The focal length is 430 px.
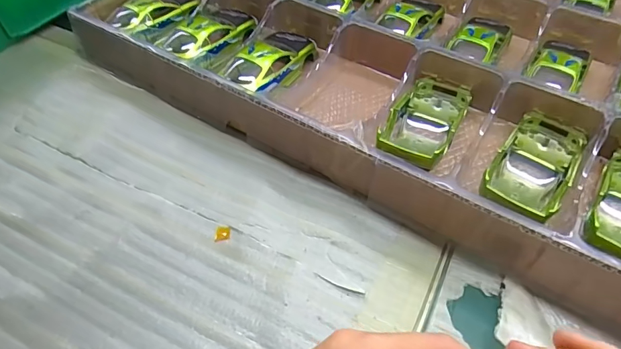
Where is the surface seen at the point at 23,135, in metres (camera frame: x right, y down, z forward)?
(-0.259, -0.035, 0.387)

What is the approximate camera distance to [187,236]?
1.059 ft

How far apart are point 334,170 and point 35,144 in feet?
0.87

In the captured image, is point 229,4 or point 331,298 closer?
point 331,298

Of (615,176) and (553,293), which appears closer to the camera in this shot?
(553,293)

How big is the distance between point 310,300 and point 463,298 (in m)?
0.10

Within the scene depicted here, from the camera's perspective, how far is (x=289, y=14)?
1.527ft

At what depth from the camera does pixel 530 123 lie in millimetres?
376

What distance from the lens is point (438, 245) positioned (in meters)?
0.32

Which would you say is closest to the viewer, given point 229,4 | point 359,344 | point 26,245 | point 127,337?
point 359,344

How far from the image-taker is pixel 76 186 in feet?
1.14

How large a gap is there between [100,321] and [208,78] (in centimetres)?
20.5

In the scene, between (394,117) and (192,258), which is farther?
(394,117)

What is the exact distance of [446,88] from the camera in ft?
1.33

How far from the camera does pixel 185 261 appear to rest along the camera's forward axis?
308 mm

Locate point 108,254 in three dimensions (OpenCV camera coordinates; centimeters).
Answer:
(-14.6, 5.7, 30.9)

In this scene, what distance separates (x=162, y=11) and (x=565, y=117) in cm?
41.5

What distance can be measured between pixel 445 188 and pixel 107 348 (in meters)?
0.24

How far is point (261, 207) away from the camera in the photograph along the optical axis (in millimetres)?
337

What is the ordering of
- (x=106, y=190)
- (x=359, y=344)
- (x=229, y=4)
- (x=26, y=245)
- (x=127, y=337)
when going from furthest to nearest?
(x=229, y=4) → (x=106, y=190) → (x=26, y=245) → (x=127, y=337) → (x=359, y=344)

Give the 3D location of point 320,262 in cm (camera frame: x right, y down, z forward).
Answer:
(0.7, 6.2, 30.4)

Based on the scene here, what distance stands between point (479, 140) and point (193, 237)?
0.26m

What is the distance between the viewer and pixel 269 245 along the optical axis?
31.3 cm
